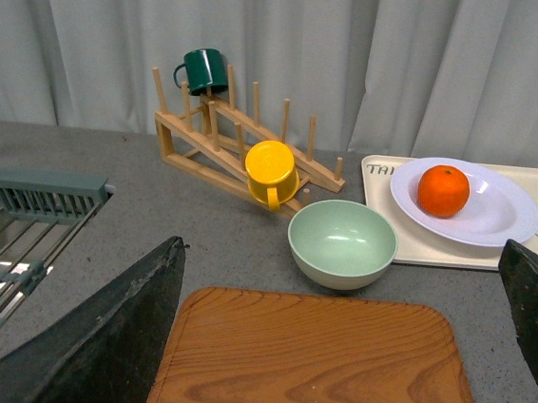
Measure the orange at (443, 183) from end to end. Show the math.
Real size: about 7.8 cm
Endpoints: (443, 165), (443, 217)
Size in the image = 217 - 165 = 52 px
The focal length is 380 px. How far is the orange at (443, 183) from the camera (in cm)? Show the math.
Depth = focal length * real size / size in the image = 380 * 7.8 / 52 = 57.0 cm
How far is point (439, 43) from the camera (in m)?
0.65
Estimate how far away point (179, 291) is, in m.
0.10
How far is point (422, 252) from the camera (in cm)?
53.5
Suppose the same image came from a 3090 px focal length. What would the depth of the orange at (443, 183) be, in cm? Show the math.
Depth = focal length * real size / size in the image = 3090 * 7.8 / 52 = 463.5 cm
